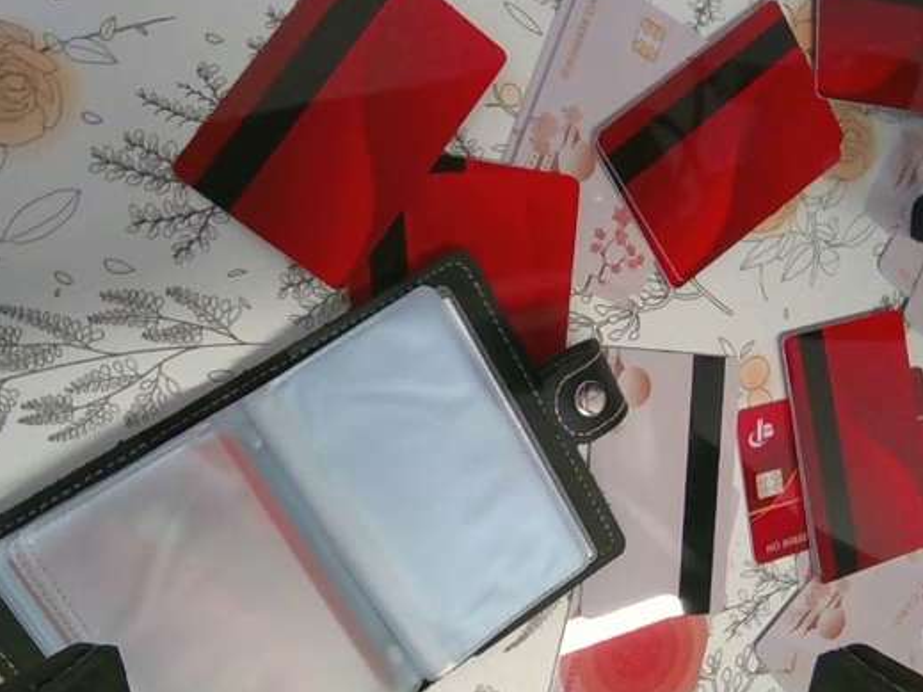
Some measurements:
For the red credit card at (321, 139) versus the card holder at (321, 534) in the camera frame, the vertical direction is up.
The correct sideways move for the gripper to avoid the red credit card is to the right.
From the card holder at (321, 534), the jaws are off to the right as seen in the photo.
